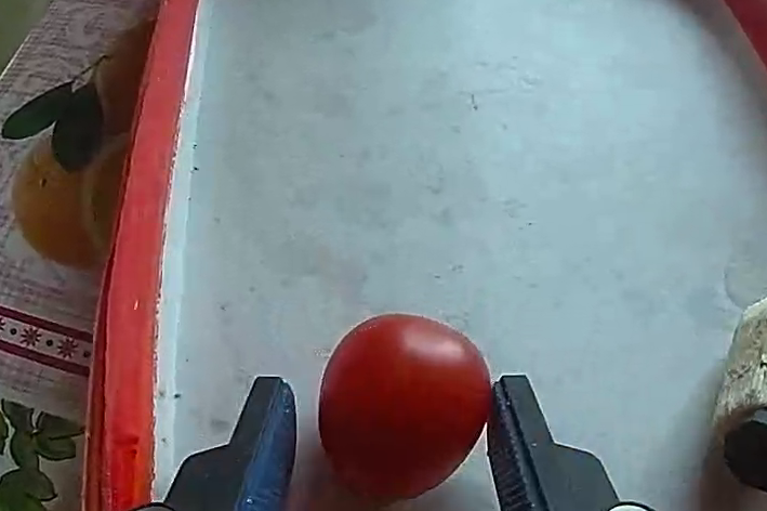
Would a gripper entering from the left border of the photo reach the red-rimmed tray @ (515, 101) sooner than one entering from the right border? no
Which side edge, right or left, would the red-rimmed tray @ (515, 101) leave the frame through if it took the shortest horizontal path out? right
